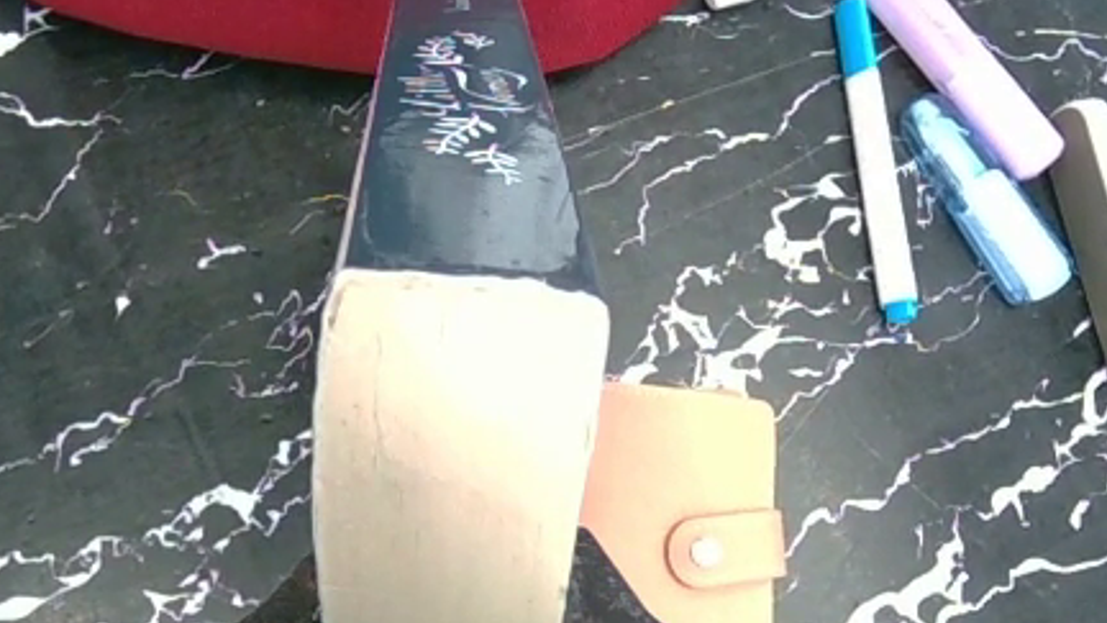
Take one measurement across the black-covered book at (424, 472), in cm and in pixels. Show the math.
Physical size: about 2.2 cm
Endpoints: (315, 464), (583, 484)
Size in pixels = sqrt((583 - 315)^2 + (484 - 464)^2) = 269 px
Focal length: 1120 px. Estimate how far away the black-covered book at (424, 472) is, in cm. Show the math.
Distance from the camera = focal length * physical size / size in pixels = 1120 * 2.2 / 269 = 9.2 cm
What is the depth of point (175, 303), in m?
0.359
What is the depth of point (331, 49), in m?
0.349
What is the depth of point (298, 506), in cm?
35.4
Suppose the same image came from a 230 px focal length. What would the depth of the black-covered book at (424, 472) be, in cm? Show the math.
Distance from the camera = focal length * physical size / size in pixels = 230 * 2.2 / 269 = 1.9 cm
